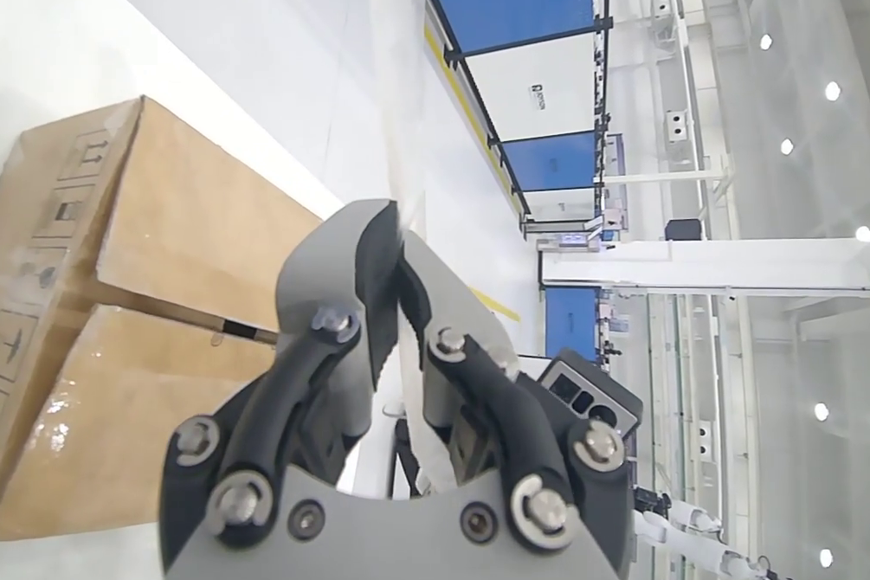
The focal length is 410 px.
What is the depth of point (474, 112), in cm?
374.9
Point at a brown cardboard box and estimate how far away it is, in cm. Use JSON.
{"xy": [119, 207], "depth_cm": 21.9}
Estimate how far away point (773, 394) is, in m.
5.05
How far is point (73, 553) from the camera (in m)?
0.33
